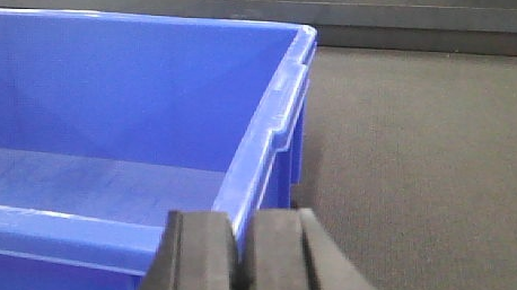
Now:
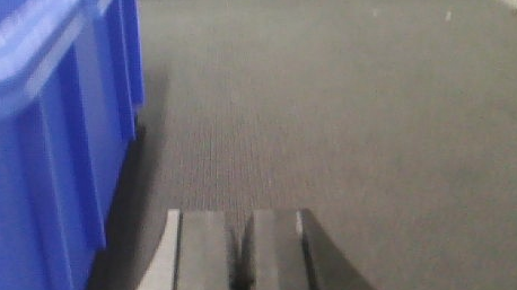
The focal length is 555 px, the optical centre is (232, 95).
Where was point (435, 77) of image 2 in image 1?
out of view
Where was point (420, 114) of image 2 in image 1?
out of view
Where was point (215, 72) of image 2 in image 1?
[366, 150]
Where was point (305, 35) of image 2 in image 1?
[462, 119]
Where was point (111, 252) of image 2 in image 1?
out of view
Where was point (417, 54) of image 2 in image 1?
out of view
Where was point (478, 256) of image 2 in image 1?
out of view
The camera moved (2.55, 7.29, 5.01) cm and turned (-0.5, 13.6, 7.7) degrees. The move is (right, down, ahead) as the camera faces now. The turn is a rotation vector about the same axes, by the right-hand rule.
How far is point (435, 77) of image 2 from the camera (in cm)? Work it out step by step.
Same point in image 1: out of view, so can't triangulate
Depth ≈ 57.0 cm
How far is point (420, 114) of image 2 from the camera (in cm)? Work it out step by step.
Same point in image 1: out of view, so can't triangulate
Depth ≈ 49.7 cm
